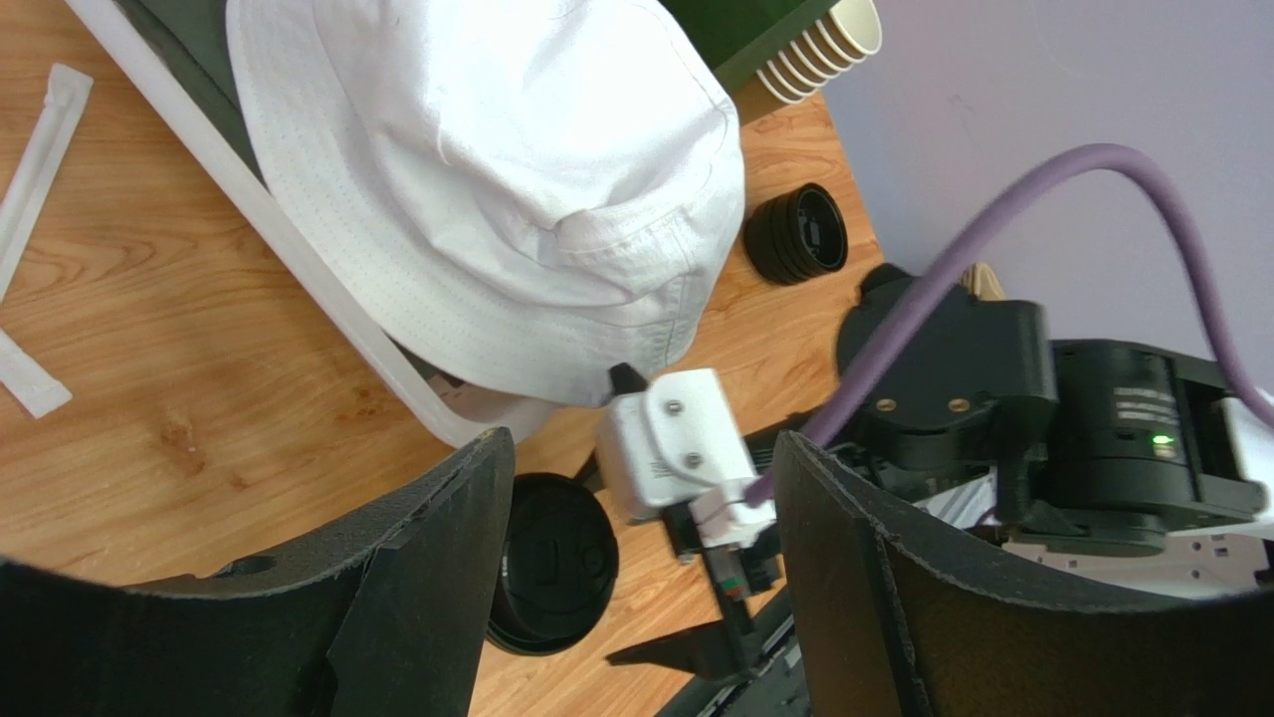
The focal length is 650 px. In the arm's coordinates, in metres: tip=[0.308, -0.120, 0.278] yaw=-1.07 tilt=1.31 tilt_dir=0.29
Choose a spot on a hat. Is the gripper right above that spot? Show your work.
Hat: at (498, 137)
Where the gripper would land: (331, 533)
Error right in the image ≈ -0.007 m, after correcting for the viewing angle (in raw pixels, the point is right of the landing spot)
Error up in the image ≈ 0.139 m
Image right, in the arm's axes = (cos(yaw), sin(yaw)) = (cos(-1.07), sin(-1.07)) = (0.480, -0.877)
Image up, in the arm's axes = (-sin(yaw), cos(yaw)) = (0.877, 0.480)
Move = error right × image right + error up × image up = -0.007 × (0.480, -0.877) + 0.139 × (0.877, 0.480) = (0.119, 0.073) m
Goal = tip + move = (0.308, -0.120) + (0.119, 0.073) = (0.427, -0.047) m
Distance to move = √(0.119² + 0.073²) = 0.140 m
Lined up (within 0.02 m)? 0.140 ≥ 0.02, so no
